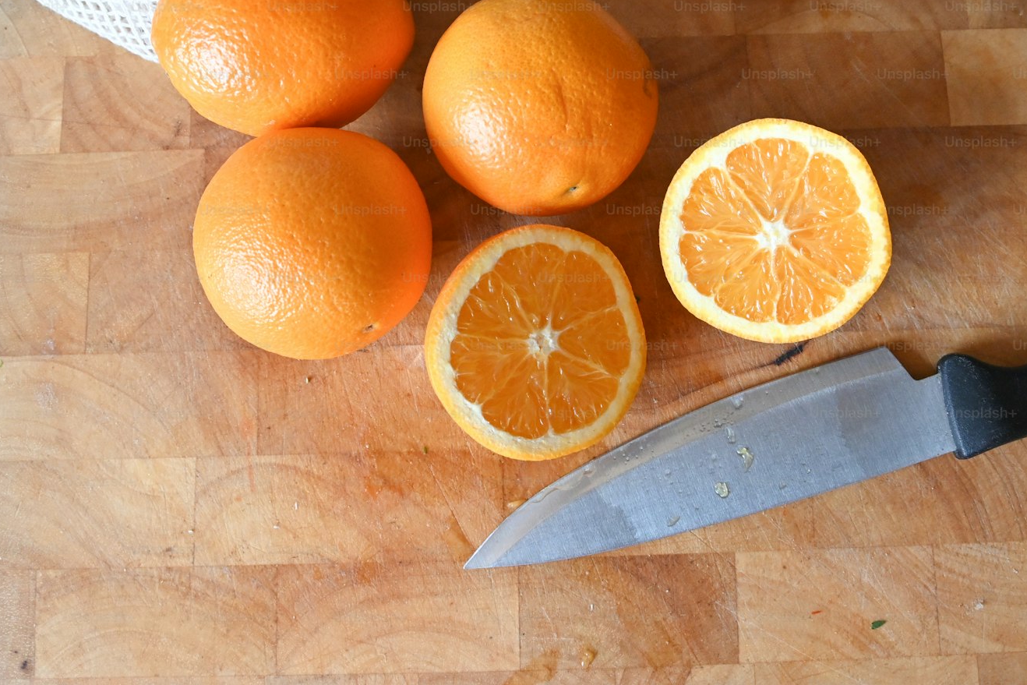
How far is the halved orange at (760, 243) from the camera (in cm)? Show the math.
Edge pixels: (659, 232), (891, 232)
Physical size ≈ 8.3 cm
Size in pixels = 891 − 659 = 232 px
Focal length ≈ 2030 px
Distance = focal length × physical size / size in pixels = 2030 × 8.3 / 232 = 72.6 cm
